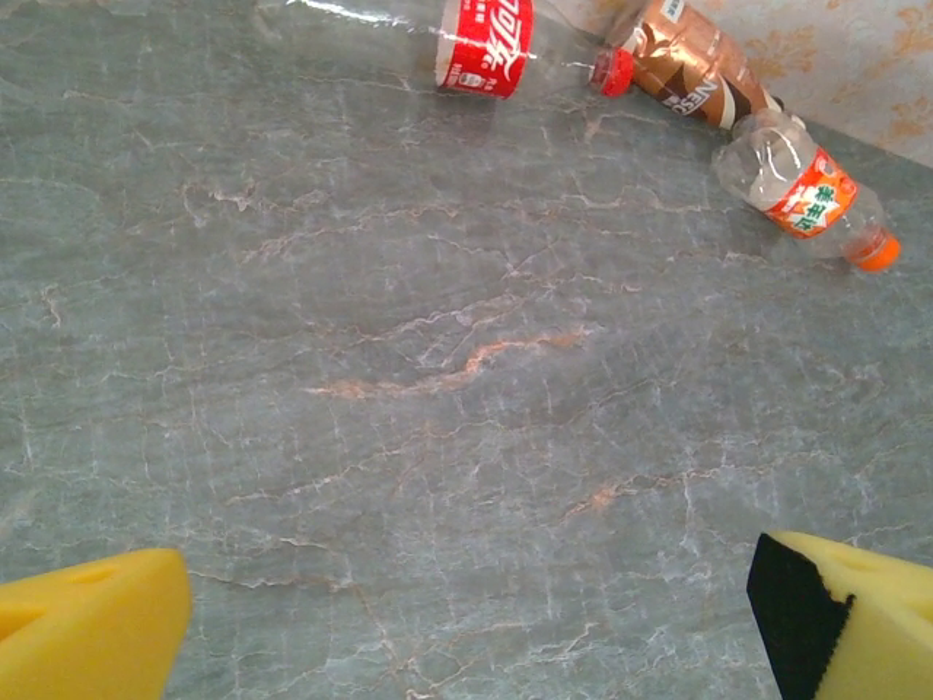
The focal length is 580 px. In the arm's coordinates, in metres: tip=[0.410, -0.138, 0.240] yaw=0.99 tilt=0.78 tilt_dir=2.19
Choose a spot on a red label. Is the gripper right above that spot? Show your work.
Red label: at (493, 29)
Going straight down, the gripper lands at: (329, 525)
Offset right in the image ≈ 0.074 m
Offset up in the image ≈ 0.279 m
Image right, in the arm's axes = (cos(yaw), sin(yaw)) = (cos(0.99), sin(0.99)) = (0.549, 0.836)
Image up, in the arm's axes = (-sin(yaw), cos(yaw)) = (-0.836, 0.549)
Move = offset right · image right + offset up · image up = 0.074 · (0.549, 0.836) + 0.279 · (-0.836, 0.549) = (-0.193, 0.215) m
Target = tip + move = (0.410, -0.138) + (-0.193, 0.215) = (0.217, 0.077) m
Length of the move = √((-0.193)² + 0.215²) = 0.289 m
Lined up (within 0.02 m)? 0.289 ≥ 0.02, so no
